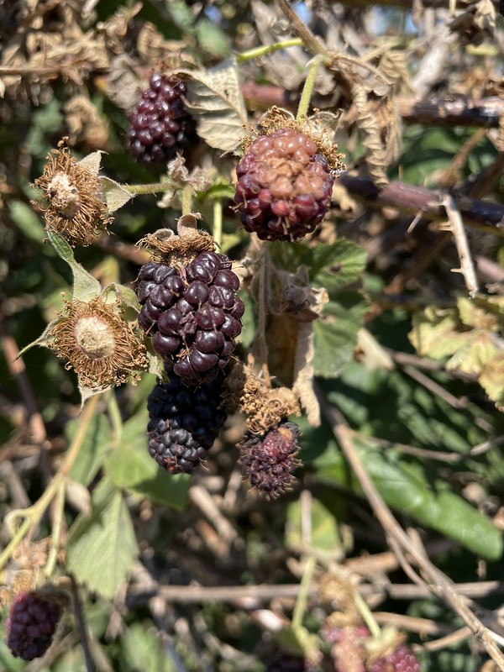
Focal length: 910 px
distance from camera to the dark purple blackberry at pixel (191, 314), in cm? 15.8
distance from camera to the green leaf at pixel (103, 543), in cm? 24.3
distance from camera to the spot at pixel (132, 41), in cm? 24.6
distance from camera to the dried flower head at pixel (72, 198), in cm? 16.9
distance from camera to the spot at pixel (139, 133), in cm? 20.1
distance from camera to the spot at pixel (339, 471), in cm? 24.6
